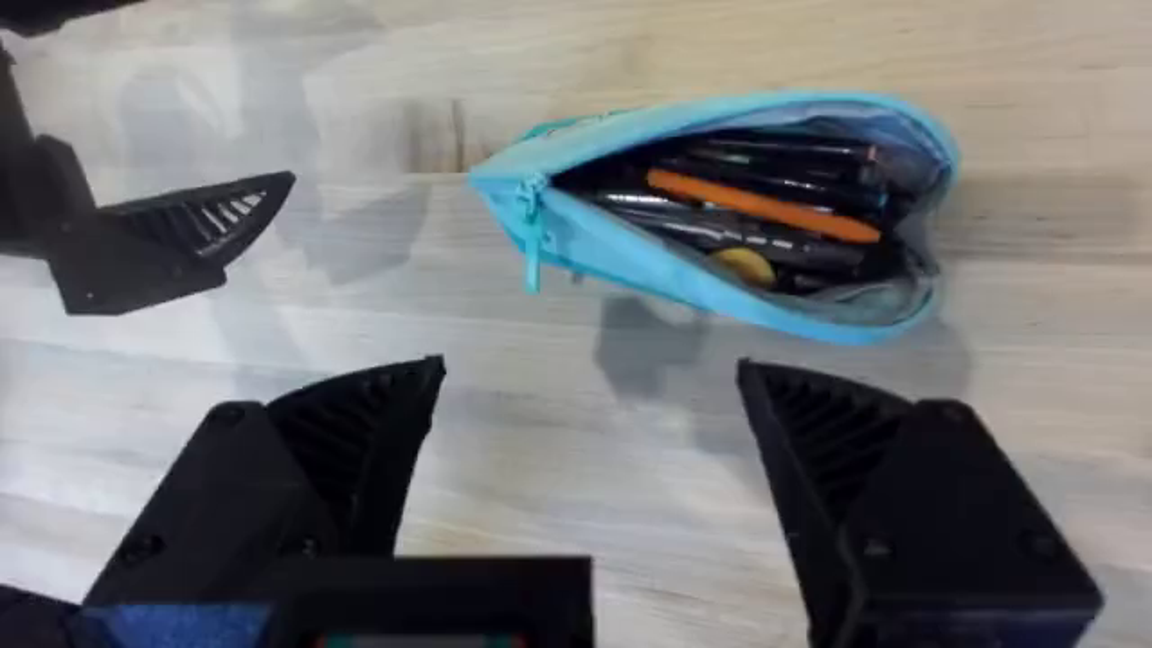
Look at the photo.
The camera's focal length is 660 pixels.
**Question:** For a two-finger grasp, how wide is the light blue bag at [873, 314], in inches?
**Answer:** ~3.4 inches.

